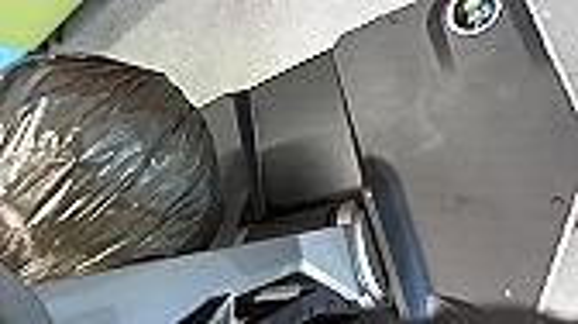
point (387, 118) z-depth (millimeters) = 401
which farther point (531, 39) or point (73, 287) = point (531, 39)
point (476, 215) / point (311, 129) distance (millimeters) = 260
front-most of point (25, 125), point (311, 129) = point (25, 125)
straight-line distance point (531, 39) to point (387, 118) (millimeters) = 169
